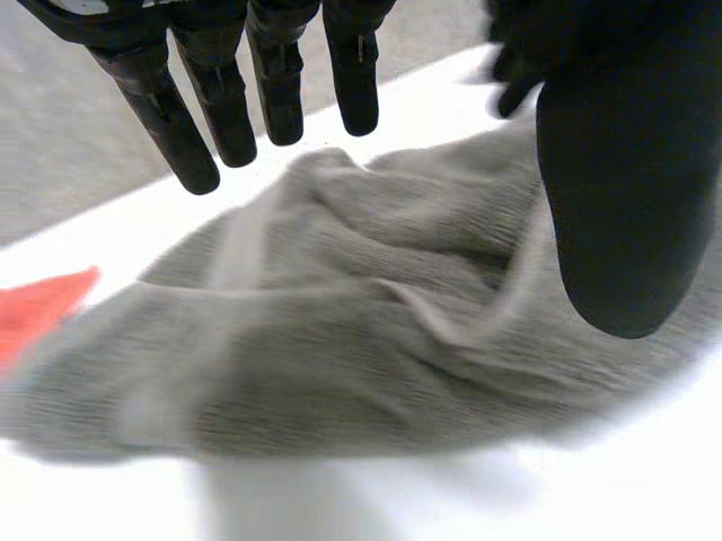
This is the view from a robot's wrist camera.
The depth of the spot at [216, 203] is 45.0 centimetres.
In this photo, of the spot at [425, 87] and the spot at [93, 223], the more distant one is the spot at [425, 87].
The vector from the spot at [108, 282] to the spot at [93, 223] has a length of 19.8 centimetres.
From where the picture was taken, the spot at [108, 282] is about 35.5 centimetres away.
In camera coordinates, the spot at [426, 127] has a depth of 48.7 centimetres.
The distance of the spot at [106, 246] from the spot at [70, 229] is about 12.7 centimetres.
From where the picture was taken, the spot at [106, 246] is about 42.8 centimetres away.
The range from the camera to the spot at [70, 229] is 51.2 centimetres.
